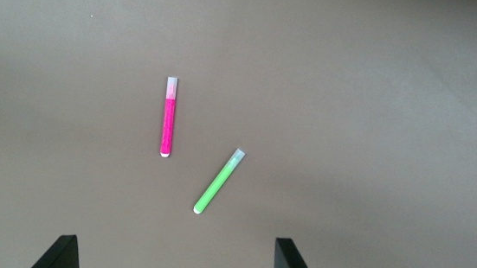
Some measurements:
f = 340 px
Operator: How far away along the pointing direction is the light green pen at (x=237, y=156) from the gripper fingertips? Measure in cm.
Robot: 38 centimeters
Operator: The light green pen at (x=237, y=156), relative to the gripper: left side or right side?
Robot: Right
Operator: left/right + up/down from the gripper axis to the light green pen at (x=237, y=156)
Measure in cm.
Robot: Right: 7 centimeters, down: 4 centimeters
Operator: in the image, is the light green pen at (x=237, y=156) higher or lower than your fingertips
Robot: Higher
